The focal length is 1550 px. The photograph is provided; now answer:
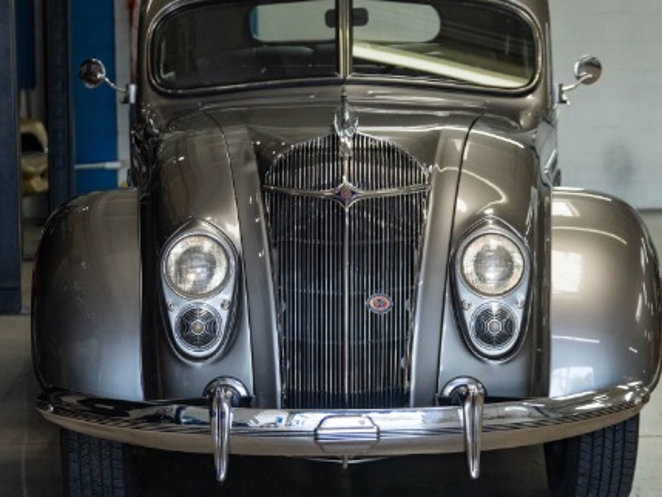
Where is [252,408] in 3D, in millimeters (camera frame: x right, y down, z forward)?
(-222, 451, 4373)

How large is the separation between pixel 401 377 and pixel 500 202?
24.0 inches

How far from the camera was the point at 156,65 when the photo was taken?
6.03 meters

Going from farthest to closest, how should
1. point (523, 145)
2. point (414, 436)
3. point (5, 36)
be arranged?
point (5, 36) → point (523, 145) → point (414, 436)

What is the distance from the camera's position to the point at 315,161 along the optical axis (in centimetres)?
470

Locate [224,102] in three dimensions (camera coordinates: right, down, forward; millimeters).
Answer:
(-393, -539, 5718)

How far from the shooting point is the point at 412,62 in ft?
19.3

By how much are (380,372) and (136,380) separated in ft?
2.37

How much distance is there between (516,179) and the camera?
4796 mm

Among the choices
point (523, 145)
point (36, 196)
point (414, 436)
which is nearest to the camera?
point (414, 436)

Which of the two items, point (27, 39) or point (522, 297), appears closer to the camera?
point (522, 297)

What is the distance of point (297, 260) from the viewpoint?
4544mm

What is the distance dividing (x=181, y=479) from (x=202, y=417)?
3.86ft

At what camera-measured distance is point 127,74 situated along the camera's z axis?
14180 mm

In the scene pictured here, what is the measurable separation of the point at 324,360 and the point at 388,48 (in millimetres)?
1793

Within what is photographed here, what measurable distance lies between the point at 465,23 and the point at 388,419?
7.52 feet

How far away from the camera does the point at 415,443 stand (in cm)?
426

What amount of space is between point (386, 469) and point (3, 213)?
152 inches

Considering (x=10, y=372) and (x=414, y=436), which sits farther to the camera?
(x=10, y=372)

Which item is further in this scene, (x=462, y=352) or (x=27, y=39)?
(x=27, y=39)

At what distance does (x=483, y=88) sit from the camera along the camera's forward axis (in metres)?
5.83

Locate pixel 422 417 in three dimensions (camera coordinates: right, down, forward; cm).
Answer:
(25, 46, 425)

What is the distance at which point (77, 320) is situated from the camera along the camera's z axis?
4663 mm
